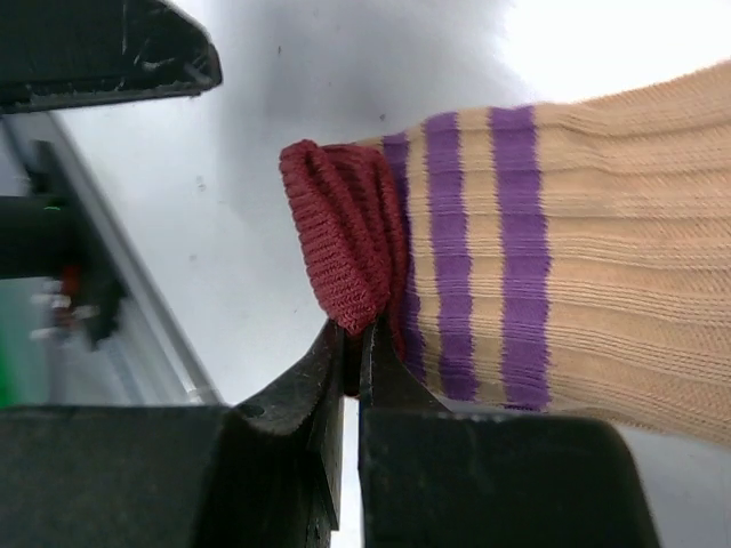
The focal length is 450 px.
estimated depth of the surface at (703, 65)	94 millimeters.
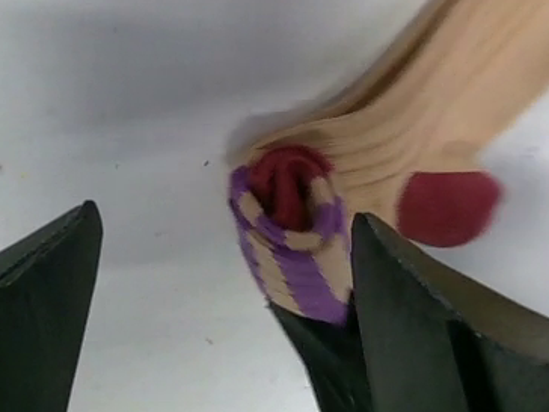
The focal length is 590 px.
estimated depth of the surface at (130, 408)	273 millimeters.
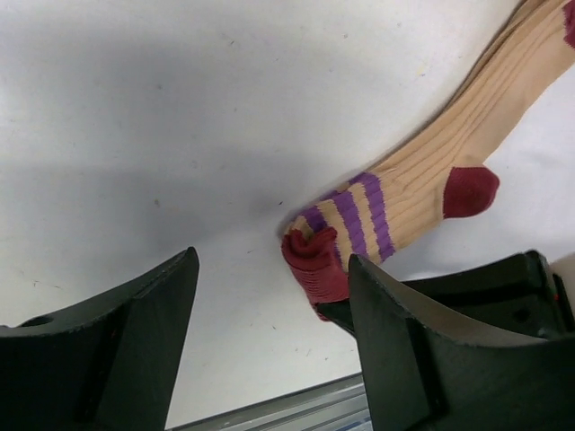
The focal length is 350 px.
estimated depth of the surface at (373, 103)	202 millimeters.
